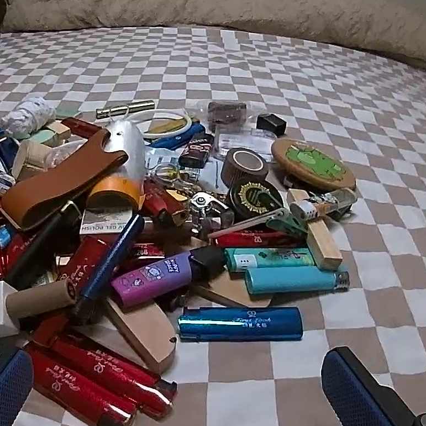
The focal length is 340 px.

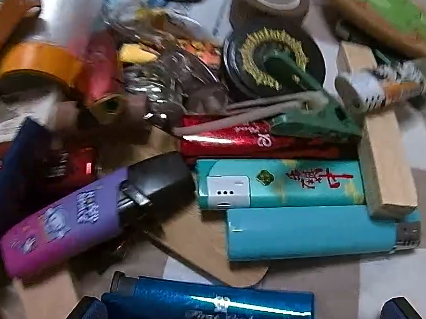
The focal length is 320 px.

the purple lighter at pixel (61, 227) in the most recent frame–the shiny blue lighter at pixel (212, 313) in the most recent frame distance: 3 inches
